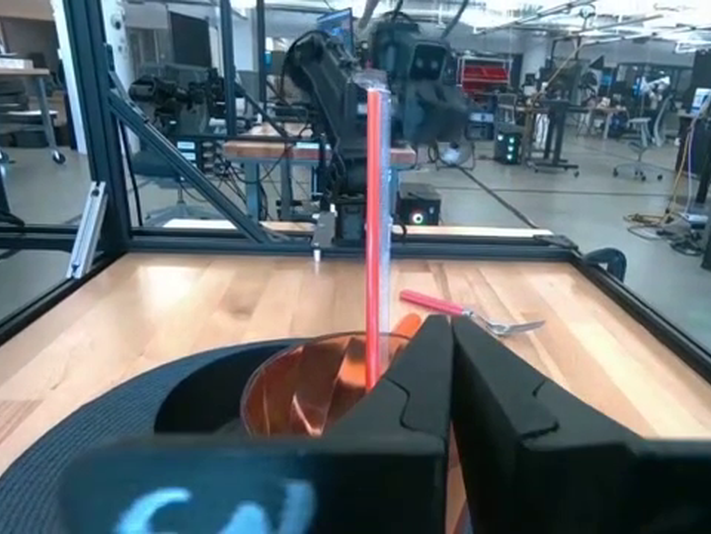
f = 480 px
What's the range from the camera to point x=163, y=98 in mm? 1886
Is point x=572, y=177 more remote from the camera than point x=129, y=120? Yes.
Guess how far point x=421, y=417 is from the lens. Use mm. 62
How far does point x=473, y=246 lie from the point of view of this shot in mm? 791
